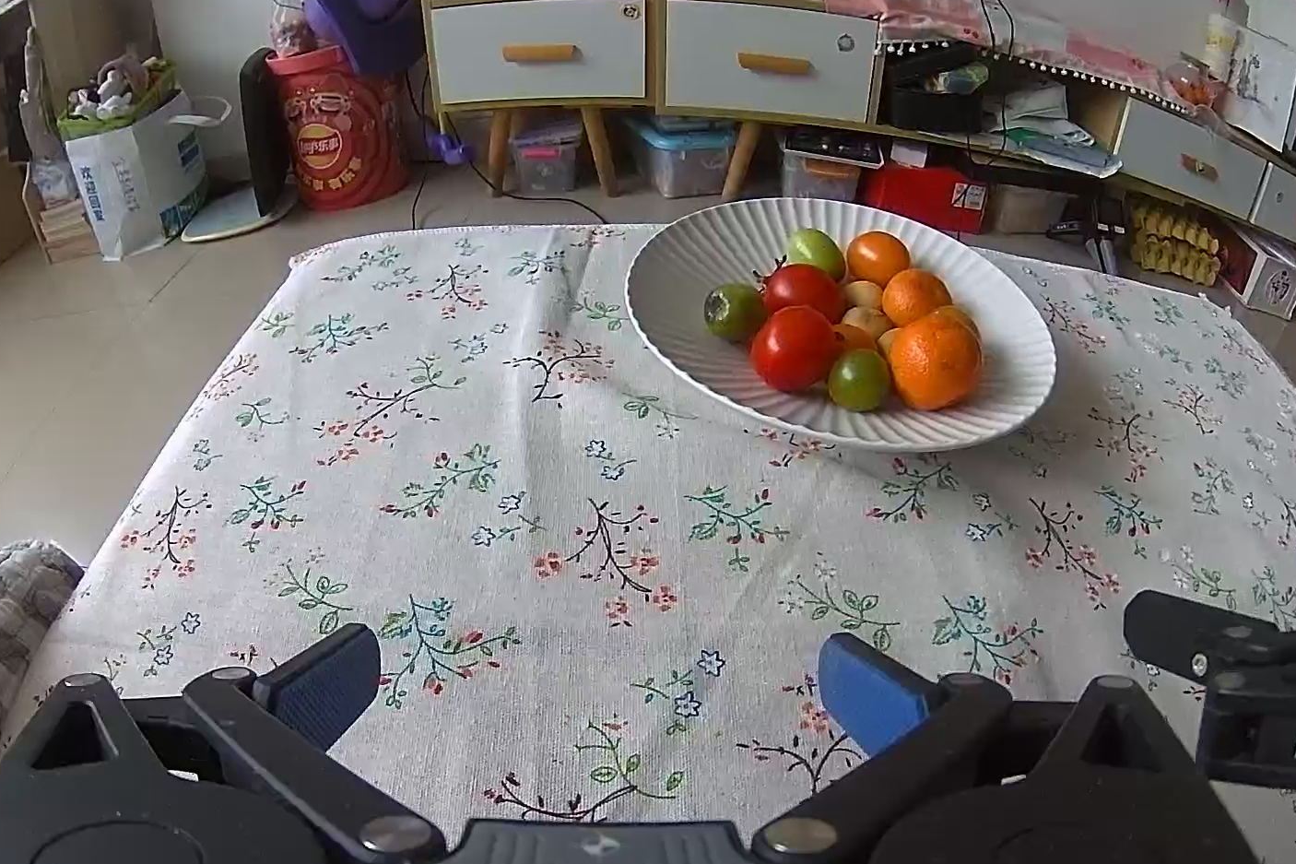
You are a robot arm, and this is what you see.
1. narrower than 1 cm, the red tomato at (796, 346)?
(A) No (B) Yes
(A)
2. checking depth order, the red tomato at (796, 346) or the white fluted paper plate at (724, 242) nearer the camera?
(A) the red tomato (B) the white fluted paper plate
(A)
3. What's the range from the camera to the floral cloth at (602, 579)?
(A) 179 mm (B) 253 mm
(B)
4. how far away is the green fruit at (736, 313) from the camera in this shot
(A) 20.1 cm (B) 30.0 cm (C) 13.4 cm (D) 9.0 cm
(B)
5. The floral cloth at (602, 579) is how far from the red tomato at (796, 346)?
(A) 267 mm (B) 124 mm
(B)
